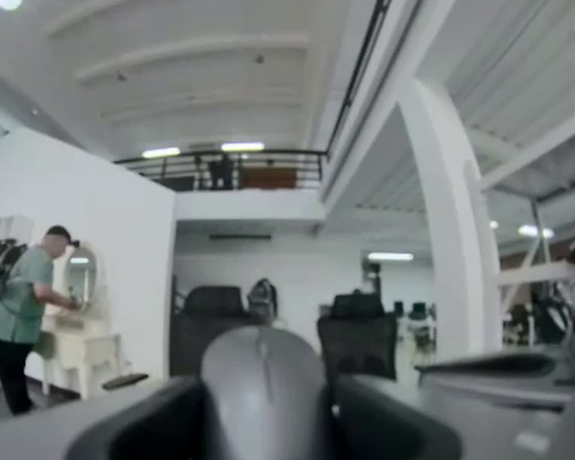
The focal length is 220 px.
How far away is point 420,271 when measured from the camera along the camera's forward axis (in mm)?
5392

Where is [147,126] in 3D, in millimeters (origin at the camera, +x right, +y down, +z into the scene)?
(-3780, -3023, 5442)

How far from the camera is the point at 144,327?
1472mm

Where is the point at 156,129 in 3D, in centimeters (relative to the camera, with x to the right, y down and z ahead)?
(-358.3, -295.9, 560.3)

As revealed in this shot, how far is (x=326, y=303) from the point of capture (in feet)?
13.440

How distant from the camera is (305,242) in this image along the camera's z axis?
14.596ft

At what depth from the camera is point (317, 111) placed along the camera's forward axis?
4.519 meters

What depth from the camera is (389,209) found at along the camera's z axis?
11.754 feet

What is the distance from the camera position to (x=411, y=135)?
4.142 ft

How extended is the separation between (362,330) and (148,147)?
24.684 ft

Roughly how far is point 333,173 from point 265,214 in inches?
45.64

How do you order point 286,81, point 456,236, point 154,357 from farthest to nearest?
point 286,81 → point 154,357 → point 456,236

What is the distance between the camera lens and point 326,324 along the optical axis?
1258 millimetres

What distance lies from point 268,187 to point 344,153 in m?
1.669

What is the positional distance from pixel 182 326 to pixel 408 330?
5581 mm

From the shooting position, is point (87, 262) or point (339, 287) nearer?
point (87, 262)

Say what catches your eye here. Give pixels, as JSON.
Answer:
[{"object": "mouse", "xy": [269, 438]}]

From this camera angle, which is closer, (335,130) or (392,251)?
(335,130)
